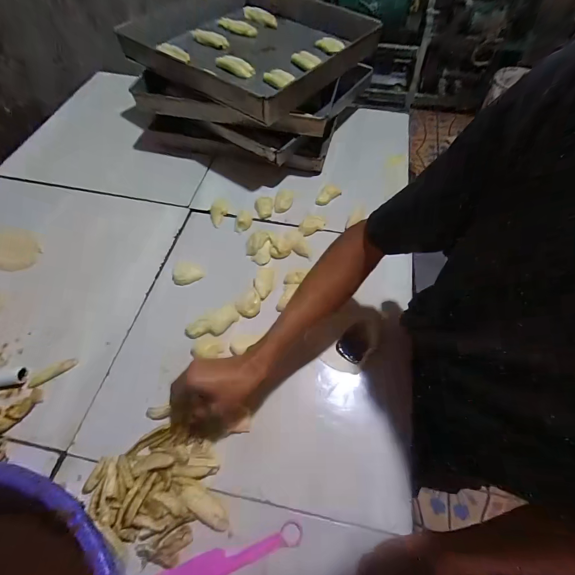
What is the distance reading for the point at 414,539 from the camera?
0.383 m

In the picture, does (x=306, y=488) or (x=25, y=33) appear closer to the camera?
(x=306, y=488)

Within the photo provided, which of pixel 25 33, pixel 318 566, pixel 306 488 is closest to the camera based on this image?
pixel 318 566

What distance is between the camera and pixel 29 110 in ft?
3.098

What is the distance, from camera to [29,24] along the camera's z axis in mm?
726

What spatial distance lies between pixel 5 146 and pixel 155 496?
116.4cm

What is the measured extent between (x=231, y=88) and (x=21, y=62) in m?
0.665

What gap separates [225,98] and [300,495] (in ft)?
2.365

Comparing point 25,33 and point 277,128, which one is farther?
point 25,33

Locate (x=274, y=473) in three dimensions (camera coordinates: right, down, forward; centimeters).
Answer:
(-1.7, 26.3, 43.8)

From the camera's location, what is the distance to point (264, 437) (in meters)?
0.459

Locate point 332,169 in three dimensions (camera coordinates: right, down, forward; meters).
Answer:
(0.156, -0.398, 1.013)

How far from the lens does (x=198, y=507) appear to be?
41.0 centimetres

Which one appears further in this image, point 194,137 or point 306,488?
point 194,137

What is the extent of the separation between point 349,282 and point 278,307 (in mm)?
182

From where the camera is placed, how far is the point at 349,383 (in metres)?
0.494

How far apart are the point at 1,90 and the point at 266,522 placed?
1248 mm

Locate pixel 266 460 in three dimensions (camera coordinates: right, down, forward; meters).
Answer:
(-0.029, 0.249, 0.445)

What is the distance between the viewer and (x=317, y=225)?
659 millimetres

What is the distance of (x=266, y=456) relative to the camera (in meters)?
0.448

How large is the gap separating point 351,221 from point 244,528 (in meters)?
0.614

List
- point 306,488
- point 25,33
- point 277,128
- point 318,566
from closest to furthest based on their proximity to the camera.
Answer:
point 318,566 < point 306,488 < point 277,128 < point 25,33

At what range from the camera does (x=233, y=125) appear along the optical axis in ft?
2.215
